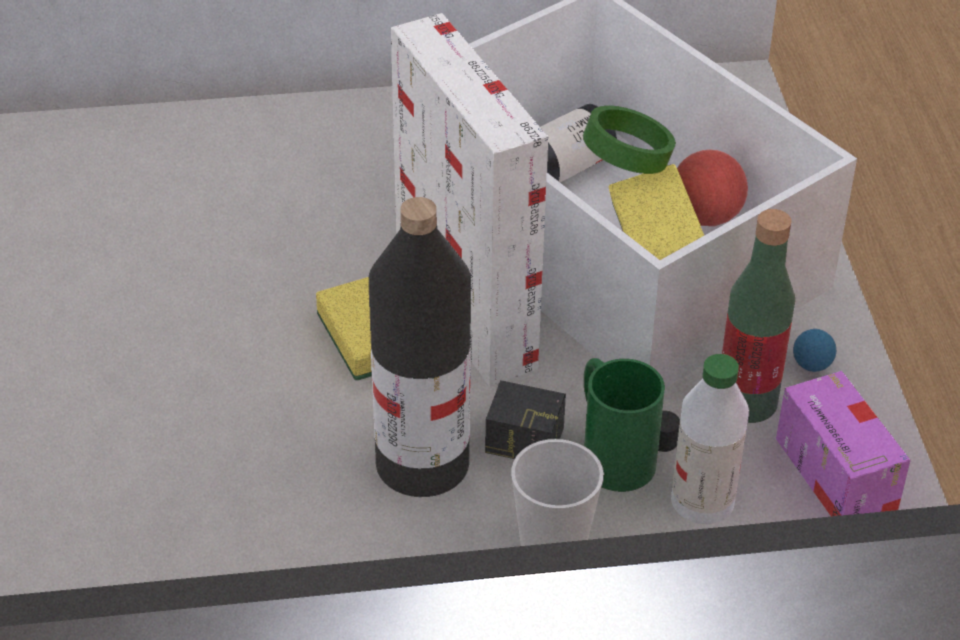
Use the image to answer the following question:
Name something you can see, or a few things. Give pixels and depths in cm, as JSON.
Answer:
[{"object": "box", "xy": [474, 184], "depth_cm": 173.2}, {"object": "cup", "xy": [555, 484], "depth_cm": 170.0}]

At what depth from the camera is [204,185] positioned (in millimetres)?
2085

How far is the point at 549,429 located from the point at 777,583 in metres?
0.735

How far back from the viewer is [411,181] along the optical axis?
1.886 metres

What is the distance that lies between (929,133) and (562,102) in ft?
5.152

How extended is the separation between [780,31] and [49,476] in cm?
231.3

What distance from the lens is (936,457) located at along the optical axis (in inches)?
115.64

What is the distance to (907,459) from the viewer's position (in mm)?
1709

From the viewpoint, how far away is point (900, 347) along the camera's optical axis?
122.47 inches

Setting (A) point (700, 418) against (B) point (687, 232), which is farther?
(B) point (687, 232)

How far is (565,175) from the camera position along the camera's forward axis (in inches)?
81.11

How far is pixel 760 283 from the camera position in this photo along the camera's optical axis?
1.728m

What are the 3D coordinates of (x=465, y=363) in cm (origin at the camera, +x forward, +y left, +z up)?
(167.9, 1.3, -3.8)

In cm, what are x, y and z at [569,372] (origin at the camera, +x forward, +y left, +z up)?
(188.4, -8.8, -5.2)

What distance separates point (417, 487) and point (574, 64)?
583 millimetres

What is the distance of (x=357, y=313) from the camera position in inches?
74.68

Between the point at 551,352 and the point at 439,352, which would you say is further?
the point at 551,352

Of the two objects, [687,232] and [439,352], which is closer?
[439,352]
